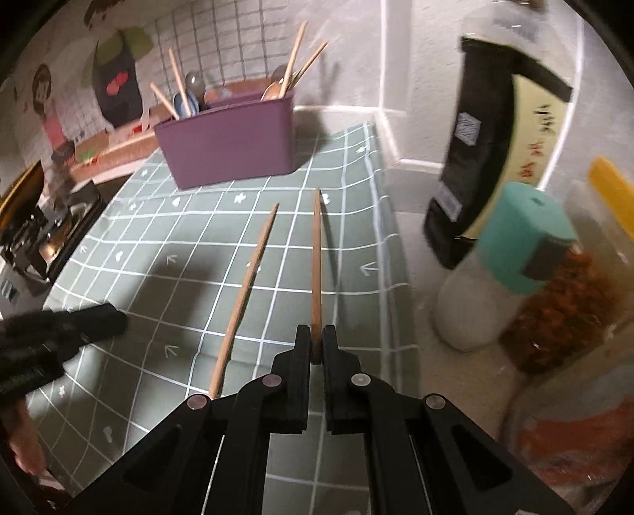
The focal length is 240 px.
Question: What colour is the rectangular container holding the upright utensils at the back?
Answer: It is a muted purple.

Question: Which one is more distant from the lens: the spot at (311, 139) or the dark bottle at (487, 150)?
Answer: the spot at (311, 139)

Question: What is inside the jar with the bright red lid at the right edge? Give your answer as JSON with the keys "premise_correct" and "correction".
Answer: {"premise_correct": false, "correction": "The lid of the jar at the right edge is yellow-orange, not red; the jar seems to hold reddish-brown dried bits."}

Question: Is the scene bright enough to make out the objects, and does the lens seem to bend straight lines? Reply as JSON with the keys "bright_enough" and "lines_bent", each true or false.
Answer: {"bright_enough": true, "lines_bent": true}

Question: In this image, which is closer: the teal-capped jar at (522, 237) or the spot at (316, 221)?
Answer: the teal-capped jar at (522, 237)

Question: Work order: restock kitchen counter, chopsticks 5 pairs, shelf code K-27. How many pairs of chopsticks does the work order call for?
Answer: 5 pairs

